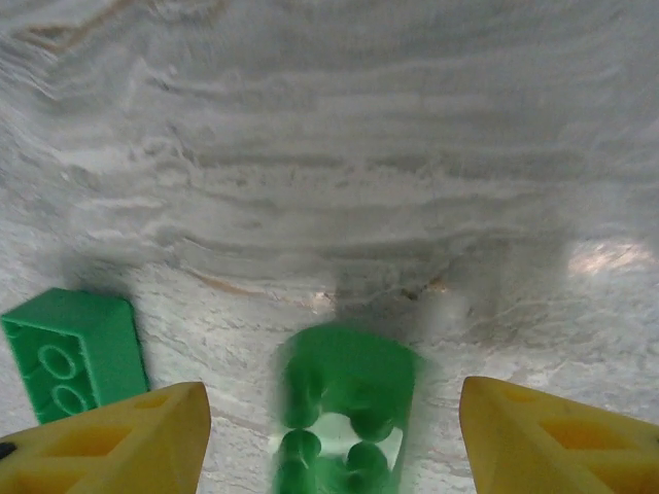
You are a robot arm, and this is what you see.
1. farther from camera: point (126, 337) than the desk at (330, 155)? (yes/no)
Yes.
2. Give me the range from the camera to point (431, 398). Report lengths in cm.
11.8 centimeters or so.
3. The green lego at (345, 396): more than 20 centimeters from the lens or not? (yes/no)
No.
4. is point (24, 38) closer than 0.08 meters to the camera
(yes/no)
No.
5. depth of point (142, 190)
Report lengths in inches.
Its depth is about 4.6 inches.
